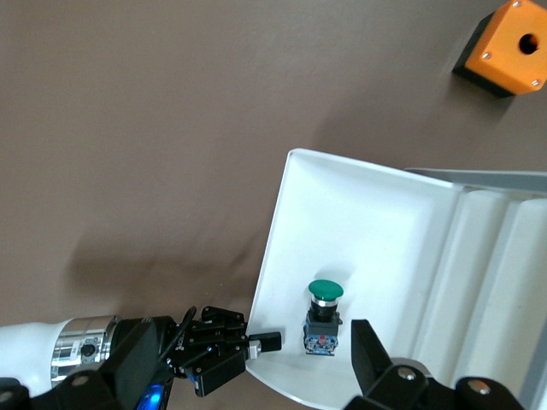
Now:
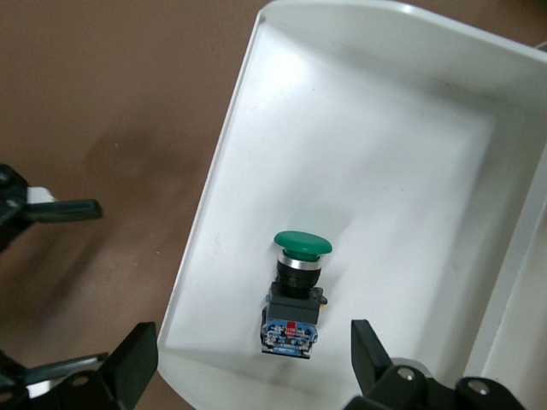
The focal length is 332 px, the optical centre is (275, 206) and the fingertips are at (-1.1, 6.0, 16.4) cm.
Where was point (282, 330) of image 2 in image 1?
[317, 341]
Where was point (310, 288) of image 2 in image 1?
[332, 314]
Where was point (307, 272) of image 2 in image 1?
[329, 307]
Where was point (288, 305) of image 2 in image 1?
[319, 326]
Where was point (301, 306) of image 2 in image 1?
[327, 326]
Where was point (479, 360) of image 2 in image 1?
[420, 344]
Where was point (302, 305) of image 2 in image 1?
[328, 326]
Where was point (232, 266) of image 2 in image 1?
[283, 303]
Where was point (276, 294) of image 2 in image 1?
[312, 320]
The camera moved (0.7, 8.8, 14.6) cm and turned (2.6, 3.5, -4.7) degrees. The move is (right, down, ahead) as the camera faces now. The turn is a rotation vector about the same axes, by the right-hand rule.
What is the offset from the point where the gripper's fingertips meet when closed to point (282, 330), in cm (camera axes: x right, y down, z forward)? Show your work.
In image 1: (317, 341)
Lens distortion: small
Without the rotation = (317, 341) rotated by (-2.6, -3.5, 4.7) degrees = (285, 360)
Shift in y = 360 - 330 = 30 px
Pixels from centre = 360 - 206 = 154 px
Depth = (focal length × move down - pixels from centre × move ahead) / shift = (332 × 8.8 - 154 × 14.6) / 30 = (2921.6 - 2248.4) / 30 = 673.2 / 30 = 22.4 cm
Right of the camera = (x - centre x) × depth / focal length = (282 - 275) × 22.4 / 332 = 0.5 cm
Down from the camera = (y - centre y) × depth / focal length = (330 - 206) × 22.4 / 332 = 8.4 cm
From the fingertips = (right, down, depth) - fingertips = (0.5, 8.4, 22.4) - (-1.1, 6.0, 16.4) = (1.6, 2.4, 6.0) cm
Between the fingers? no
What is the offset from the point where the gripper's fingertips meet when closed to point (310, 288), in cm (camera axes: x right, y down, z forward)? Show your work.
In image 1: (332, 314)
Lens distortion: small
Without the rotation = (332, 314) rotated by (-2.6, -3.5, 4.7) degrees = (302, 334)
Shift in y = 334 - 288 = 46 px
Pixels from centre = 334 - 206 = 128 px
Depth = (focal length × move down - pixels from centre × move ahead) / shift = (332 × 8.8 - 128 × 14.6) / 46 = (2921.6 - 1868.8) / 46 = 1052.8 / 46 = 22.9 cm
Right of the camera = (x - centre x) × depth / focal length = (310 - 275) × 22.9 / 332 = 2.4 cm
Down from the camera = (y - centre y) × depth / focal length = (288 - 206) × 22.9 / 332 = 5.7 cm
From the fingertips = (right, down, depth) - fingertips = (2.4, 5.7, 22.9) - (-1.1, 6.0, 16.4) = (3.5, -0.3, 6.5) cm
Between the fingers? no
